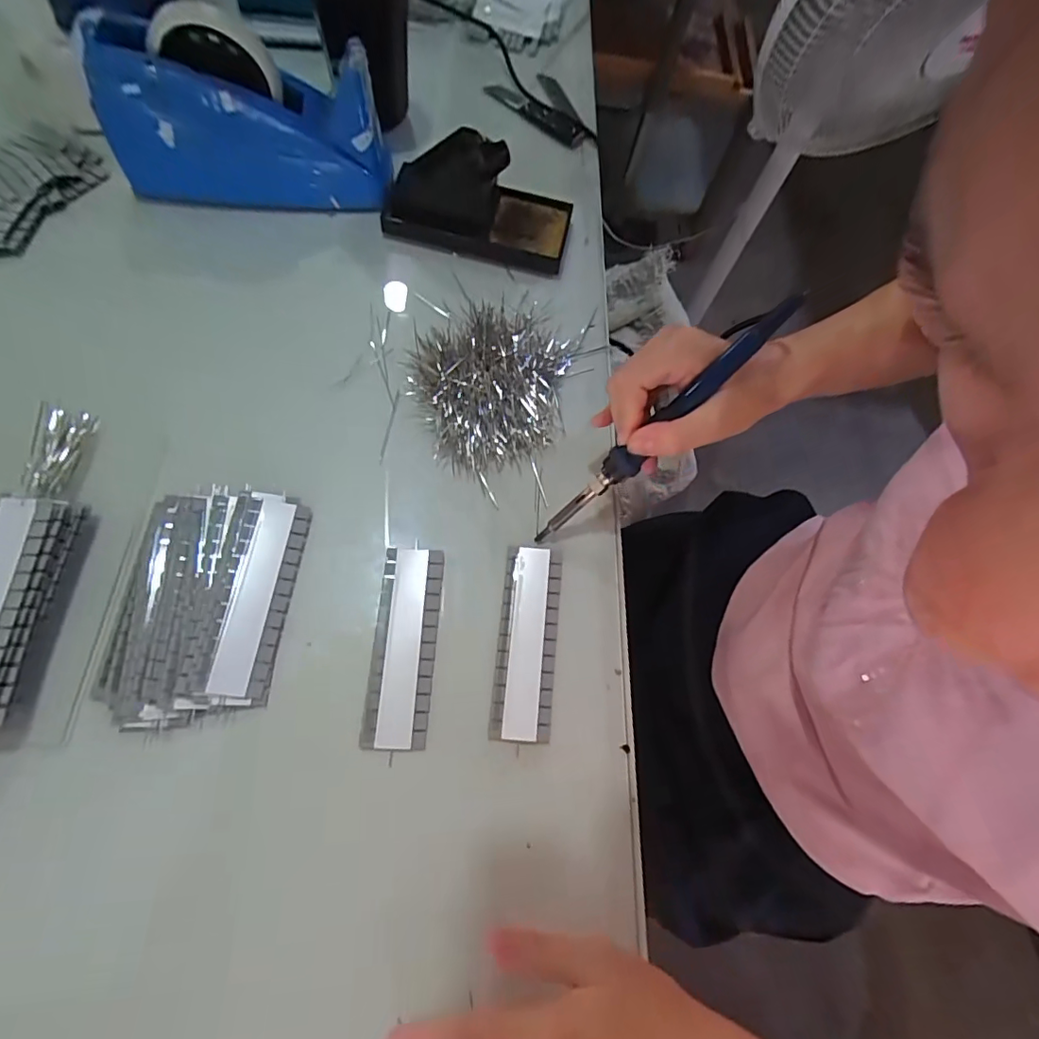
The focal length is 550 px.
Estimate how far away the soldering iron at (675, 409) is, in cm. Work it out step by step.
Edge pixels: (536, 541), (803, 301)
True size parallel to the image plane ≈ 23.0 cm
Apparent size = √((803 − 536)² + (541 − 301)²) = 359 px
Distance = focal length × true size ÷ apparent size = 550 × 23.0 ÷ 359 = 35.2 cm
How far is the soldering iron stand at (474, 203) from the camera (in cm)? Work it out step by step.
Edge pixels: (395, 177), (570, 224)
True size parallel to the image plane ≈ 15.5 cm
Apparent size = √((570 − 395)² + (224 − 177)²) = 181 px
Distance = focal length × true size ÷ apparent size = 550 × 15.5 ÷ 181 = 47.1 cm
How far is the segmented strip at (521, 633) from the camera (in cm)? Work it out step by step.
Edge pixels: (535, 547), (518, 743)
True size parallel to the image plane ≈ 13.2 cm
Apparent size = √((535 − 518)² + (743 − 547)²) = 197 px
Distance = focal length × true size ÷ apparent size = 550 × 13.2 ÷ 197 = 36.9 cm
